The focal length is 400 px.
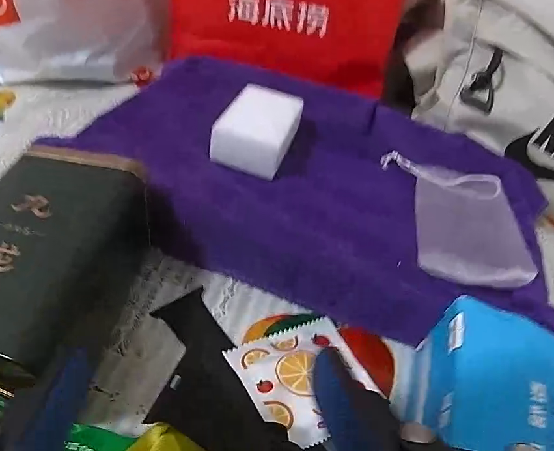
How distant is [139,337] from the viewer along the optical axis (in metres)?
0.190

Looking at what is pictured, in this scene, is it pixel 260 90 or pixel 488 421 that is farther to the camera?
pixel 260 90

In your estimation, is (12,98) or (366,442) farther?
(12,98)

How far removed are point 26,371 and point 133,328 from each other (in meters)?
0.083

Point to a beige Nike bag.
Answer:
(537, 117)

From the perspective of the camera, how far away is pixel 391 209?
11.44 inches

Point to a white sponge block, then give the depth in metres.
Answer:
[257,130], 0.281 metres

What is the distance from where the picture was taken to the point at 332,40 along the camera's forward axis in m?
0.350

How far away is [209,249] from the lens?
0.711 ft

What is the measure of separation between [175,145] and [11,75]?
250mm

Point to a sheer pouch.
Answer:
[472,228]

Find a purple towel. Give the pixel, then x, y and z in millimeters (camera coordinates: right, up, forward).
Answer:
(290,221), at (7, 2, 217)

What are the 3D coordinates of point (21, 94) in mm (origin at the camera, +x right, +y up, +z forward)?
(-265, 147, 348)

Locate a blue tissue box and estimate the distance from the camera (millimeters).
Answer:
[511, 404], 133 millimeters

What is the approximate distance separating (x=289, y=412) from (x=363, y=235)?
0.134m

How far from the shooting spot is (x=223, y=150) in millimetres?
281

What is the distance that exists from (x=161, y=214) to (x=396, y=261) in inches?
5.84

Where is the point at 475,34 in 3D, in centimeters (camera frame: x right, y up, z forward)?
(19.5, 17.8, 31.4)

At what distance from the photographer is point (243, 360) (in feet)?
0.621

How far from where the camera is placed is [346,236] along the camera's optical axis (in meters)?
0.258

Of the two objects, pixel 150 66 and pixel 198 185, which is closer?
pixel 198 185

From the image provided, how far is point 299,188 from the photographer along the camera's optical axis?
0.289 m

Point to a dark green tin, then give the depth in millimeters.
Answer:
[36, 254], 139 millimeters
